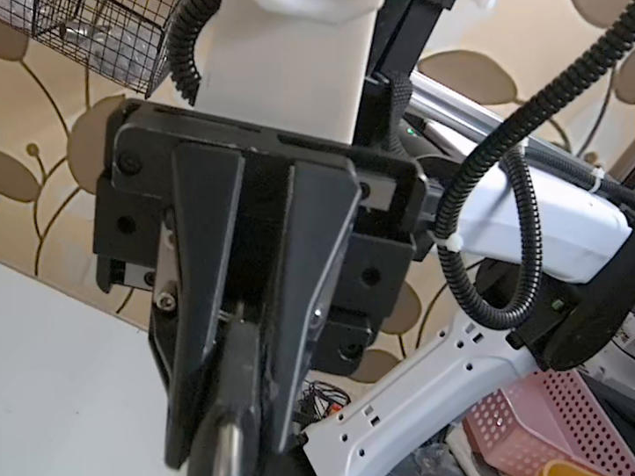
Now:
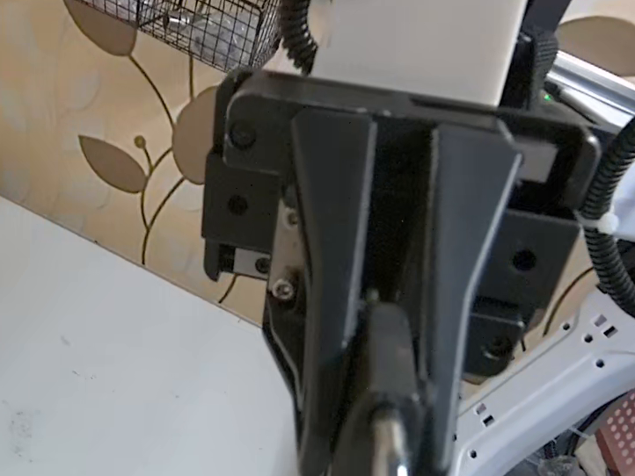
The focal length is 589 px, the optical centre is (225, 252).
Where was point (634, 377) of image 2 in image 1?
[499, 378]
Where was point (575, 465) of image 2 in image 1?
[446, 451]
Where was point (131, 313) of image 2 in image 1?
[26, 329]
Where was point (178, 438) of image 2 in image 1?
[78, 456]
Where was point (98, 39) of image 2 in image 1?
out of view
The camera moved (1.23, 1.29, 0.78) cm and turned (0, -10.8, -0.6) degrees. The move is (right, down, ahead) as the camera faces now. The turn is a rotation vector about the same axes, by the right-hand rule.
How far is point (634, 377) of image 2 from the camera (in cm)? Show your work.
In image 1: (499, 378)
Lens distortion: small, but non-square pixels can throw off triangulation
Depth by eye ≈ 40.9 cm
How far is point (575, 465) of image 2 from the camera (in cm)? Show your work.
In image 1: (446, 451)
Lens distortion: small, but non-square pixels can throw off triangulation
Depth by eye ≈ 77.1 cm
